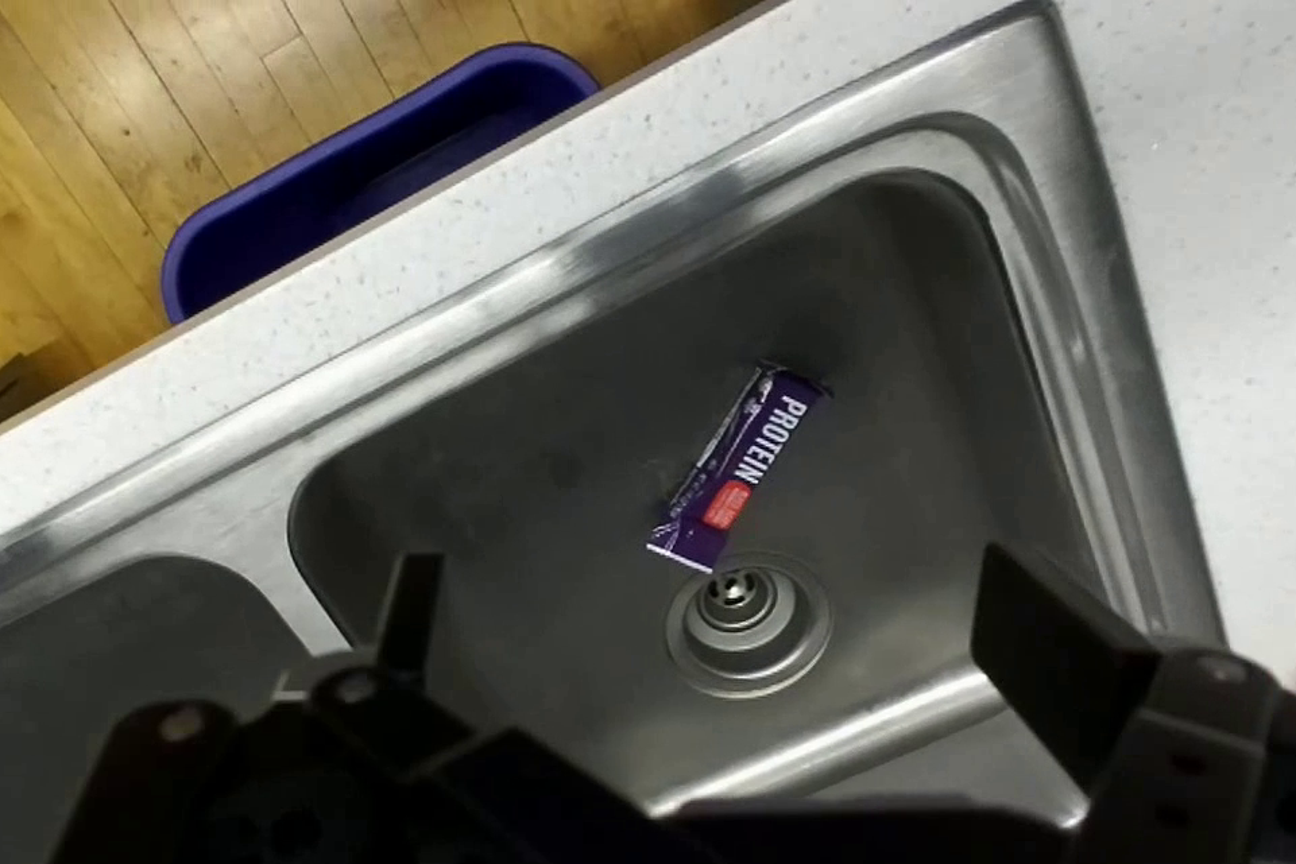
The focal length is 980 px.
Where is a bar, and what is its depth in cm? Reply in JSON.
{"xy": [745, 465], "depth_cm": 59.3}
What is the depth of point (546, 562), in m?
0.637
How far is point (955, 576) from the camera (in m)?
0.649
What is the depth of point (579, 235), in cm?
41.7
